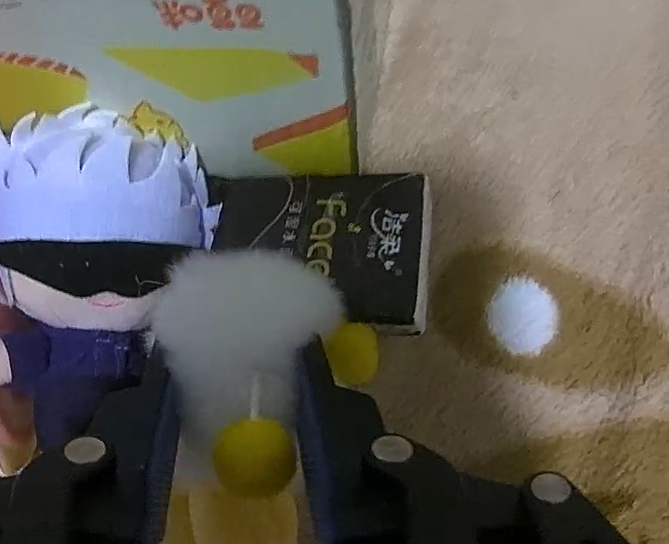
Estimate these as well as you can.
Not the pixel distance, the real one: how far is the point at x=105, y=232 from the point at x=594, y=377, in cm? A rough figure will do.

~16 centimeters

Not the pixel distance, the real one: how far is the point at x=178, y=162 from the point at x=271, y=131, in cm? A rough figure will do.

~3 centimeters

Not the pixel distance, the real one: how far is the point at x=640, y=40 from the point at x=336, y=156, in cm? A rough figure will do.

~16 centimeters

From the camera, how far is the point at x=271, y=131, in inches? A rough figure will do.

~6 inches

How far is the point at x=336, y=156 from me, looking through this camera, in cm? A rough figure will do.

~16 centimeters

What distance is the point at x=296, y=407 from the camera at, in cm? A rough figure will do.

~10 centimeters

